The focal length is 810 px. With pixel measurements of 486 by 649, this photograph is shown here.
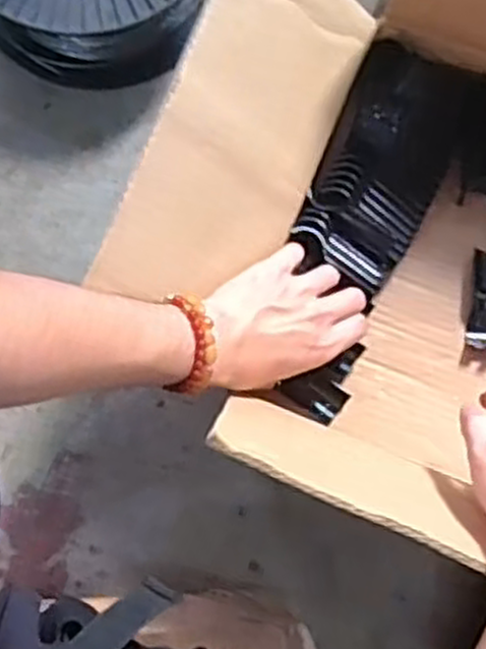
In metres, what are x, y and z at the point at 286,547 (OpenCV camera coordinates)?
(0.036, 0.187, 0.684)

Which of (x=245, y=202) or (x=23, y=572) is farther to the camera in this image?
(x=23, y=572)

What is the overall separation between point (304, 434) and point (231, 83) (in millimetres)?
235

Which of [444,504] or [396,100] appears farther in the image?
[396,100]

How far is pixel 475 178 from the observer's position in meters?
0.653

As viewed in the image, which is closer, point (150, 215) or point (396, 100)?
point (150, 215)

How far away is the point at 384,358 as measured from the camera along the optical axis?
644 mm

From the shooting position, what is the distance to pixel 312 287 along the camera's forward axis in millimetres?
569

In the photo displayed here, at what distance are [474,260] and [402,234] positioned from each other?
63 mm

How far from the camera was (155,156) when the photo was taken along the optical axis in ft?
1.682

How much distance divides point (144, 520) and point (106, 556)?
44 mm

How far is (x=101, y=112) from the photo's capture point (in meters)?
0.747

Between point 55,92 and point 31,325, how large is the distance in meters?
0.445

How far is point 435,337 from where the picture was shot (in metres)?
0.645

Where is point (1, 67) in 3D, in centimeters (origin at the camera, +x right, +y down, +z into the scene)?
(-23.1, -24.5, 76.6)

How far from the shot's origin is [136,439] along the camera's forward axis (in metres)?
0.699

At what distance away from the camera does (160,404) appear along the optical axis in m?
0.707

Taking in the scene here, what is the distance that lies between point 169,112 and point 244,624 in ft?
1.140

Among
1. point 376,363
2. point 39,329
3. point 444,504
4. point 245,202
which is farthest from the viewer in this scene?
point 376,363

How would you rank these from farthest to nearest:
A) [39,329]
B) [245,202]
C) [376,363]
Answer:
[376,363] → [245,202] → [39,329]

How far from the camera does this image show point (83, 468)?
2.281ft

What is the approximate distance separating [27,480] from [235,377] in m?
0.265

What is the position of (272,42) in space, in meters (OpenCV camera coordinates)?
(0.020, -0.193, 0.559)
